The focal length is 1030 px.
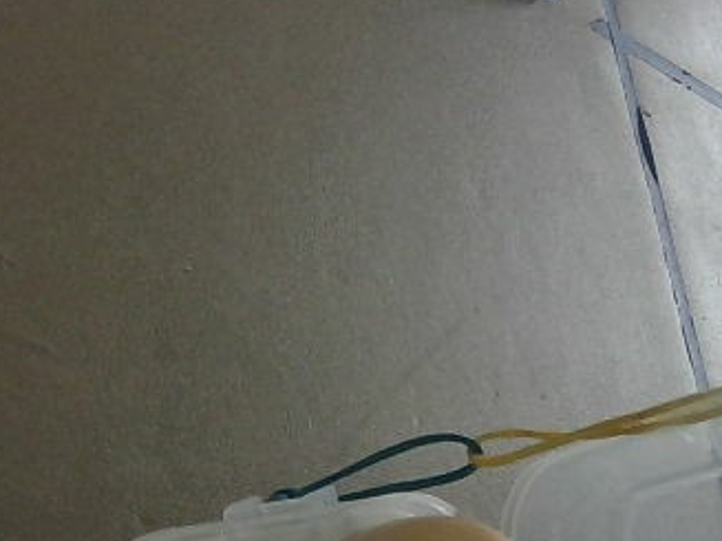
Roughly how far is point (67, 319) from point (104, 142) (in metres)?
0.046

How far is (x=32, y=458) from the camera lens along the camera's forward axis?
204 mm

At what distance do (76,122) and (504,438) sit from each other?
0.147m

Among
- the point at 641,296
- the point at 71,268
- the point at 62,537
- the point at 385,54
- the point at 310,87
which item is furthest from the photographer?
the point at 641,296

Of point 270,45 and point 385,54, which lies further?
point 385,54

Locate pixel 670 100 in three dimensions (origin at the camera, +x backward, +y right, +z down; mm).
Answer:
(-493, 151, -84)

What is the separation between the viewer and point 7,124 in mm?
229

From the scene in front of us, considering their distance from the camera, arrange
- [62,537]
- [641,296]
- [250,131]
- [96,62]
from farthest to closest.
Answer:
1. [641,296]
2. [250,131]
3. [96,62]
4. [62,537]

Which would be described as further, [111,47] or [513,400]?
[513,400]

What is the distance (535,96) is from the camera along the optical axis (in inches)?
15.57

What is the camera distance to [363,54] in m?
0.328

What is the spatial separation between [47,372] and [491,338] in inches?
5.80

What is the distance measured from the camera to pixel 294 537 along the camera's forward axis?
19.4 cm

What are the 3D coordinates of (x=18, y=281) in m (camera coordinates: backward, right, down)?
(-0.217, -0.068, 0.003)

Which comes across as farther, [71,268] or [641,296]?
[641,296]

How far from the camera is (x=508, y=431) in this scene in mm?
305

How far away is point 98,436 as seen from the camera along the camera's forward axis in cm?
21.5

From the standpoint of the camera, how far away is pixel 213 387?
9.40 inches

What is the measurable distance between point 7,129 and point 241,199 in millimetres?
59

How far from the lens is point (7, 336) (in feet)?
0.690

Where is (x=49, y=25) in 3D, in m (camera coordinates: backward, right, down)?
(-0.247, -0.069, -0.055)

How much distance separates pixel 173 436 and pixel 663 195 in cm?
28.9

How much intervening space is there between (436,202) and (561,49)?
13.8 cm
